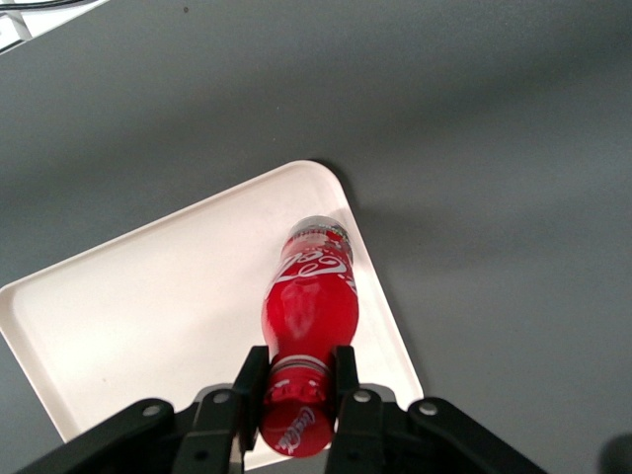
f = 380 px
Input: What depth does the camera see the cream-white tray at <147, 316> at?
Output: The cream-white tray at <147, 316> lies at roughly 14.3 in from the camera.
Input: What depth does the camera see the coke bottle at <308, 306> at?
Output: The coke bottle at <308, 306> lies at roughly 6.6 in from the camera.
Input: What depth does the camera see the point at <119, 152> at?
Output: The point at <119, 152> lies at roughly 13.2 in from the camera.
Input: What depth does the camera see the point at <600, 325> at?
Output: The point at <600, 325> lies at roughly 12.7 in from the camera.
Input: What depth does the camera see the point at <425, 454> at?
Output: The point at <425, 454> lies at roughly 3.7 in from the camera.
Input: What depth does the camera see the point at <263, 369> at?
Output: The point at <263, 369> lies at roughly 5.4 in from the camera.
